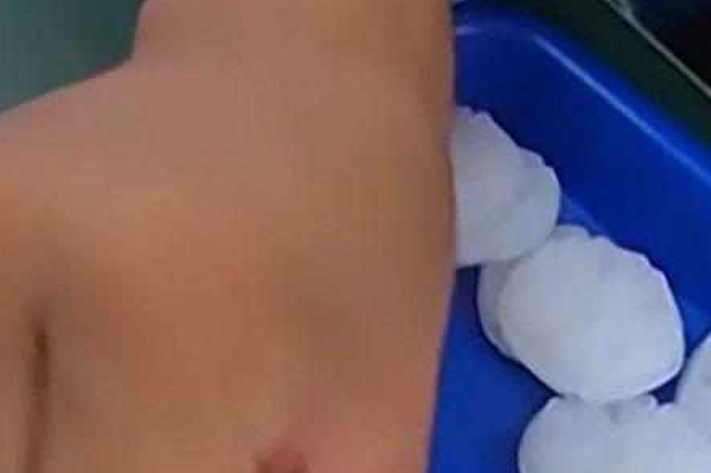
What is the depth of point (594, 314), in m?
0.27
